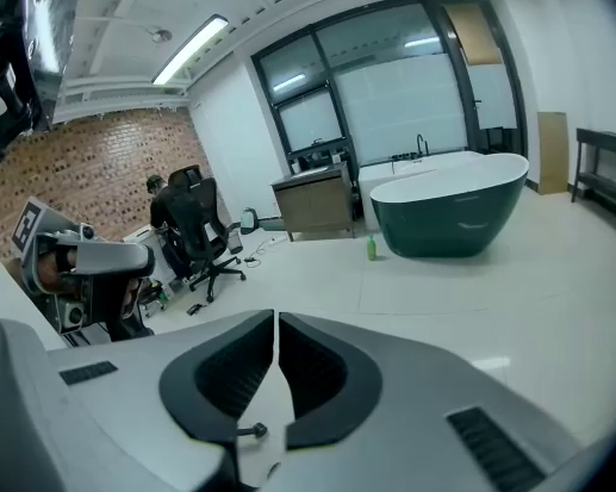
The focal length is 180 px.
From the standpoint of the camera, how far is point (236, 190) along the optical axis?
9.144 ft

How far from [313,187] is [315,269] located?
79.5cm

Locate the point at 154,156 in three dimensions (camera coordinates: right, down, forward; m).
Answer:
(-2.094, -1.214, 1.740)

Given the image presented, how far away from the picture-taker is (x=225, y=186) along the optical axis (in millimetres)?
2816

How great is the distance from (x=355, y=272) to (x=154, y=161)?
9.307 ft

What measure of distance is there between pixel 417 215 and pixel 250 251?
187.2 cm

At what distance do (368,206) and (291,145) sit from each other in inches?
58.76

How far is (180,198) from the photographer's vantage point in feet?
3.725

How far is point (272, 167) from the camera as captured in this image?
2.350m

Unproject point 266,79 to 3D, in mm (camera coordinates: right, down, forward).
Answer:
(-515, -2399, 1910)

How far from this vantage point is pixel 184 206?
117.7 centimetres

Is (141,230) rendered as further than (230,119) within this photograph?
No

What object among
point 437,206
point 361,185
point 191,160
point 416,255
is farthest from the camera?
point 191,160

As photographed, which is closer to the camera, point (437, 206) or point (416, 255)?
point (437, 206)

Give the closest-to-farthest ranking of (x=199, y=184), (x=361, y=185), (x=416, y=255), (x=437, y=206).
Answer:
(x=437, y=206) → (x=199, y=184) → (x=416, y=255) → (x=361, y=185)

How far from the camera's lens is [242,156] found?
239.3cm

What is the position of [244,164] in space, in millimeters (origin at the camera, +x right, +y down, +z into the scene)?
(-948, -1242, 2460)

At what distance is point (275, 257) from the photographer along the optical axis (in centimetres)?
197.4

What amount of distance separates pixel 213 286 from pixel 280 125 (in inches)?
91.68

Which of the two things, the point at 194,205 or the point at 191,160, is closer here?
the point at 194,205

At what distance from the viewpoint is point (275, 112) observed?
211.5 centimetres

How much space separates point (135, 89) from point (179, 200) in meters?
2.195

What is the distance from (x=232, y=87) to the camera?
5.851ft
